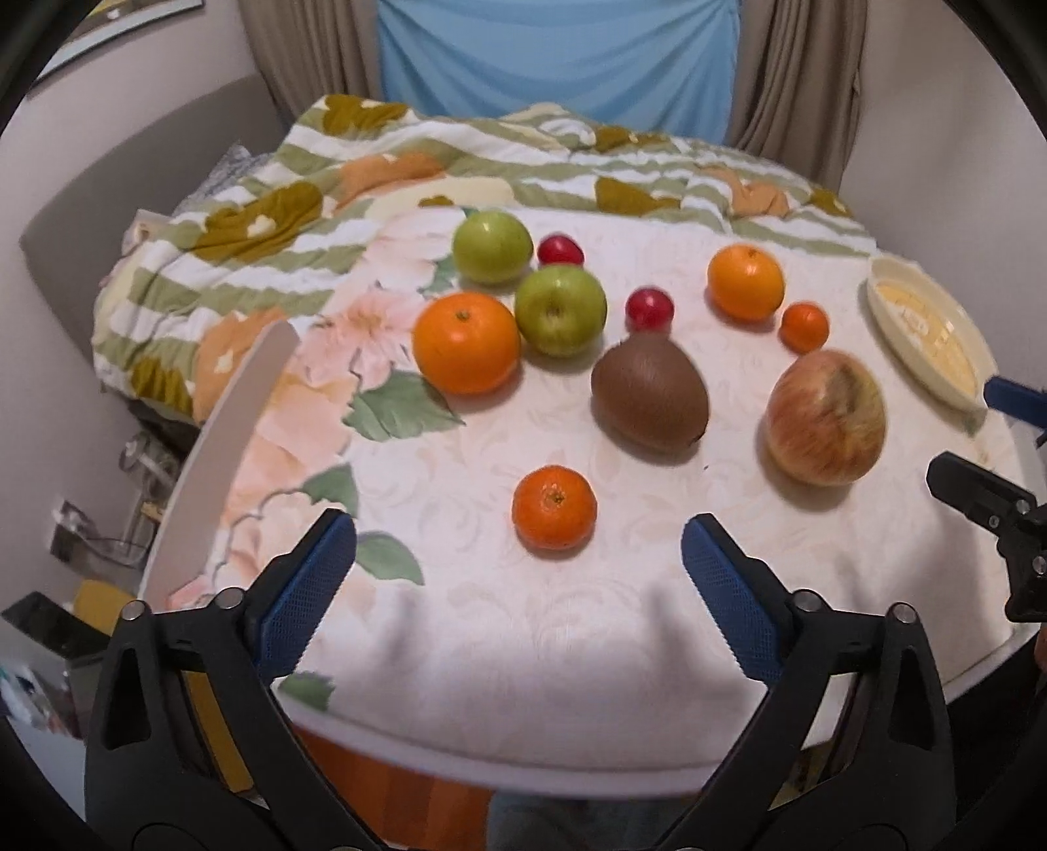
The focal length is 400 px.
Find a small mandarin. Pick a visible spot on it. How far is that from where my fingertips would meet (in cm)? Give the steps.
Where the fingertips would meet: pixel (520, 506), depth ~ 13.1 cm
Small mandarin: pixel (555, 506), depth ~ 15.5 cm
Ahead = object depth - fingertip depth = 15.5 - 13.1 = 2.4 cm
Right of the fingertips ~ 1.3 cm
Down from the fingertips ~ 0.7 cm
Total distance = sqrt(ahead**2 + right**2 + down**2) = sqrt(2.4**2 + 1.3**2 + 0.7**2) = 2.8 cm
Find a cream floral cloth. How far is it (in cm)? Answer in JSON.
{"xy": [459, 629], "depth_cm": 15.0}
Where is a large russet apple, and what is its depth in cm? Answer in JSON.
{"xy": [826, 416], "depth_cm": 14.3}
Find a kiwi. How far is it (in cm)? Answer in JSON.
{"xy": [650, 393], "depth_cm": 17.8}
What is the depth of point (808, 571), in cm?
15.1
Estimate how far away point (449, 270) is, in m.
0.293
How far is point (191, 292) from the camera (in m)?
0.584
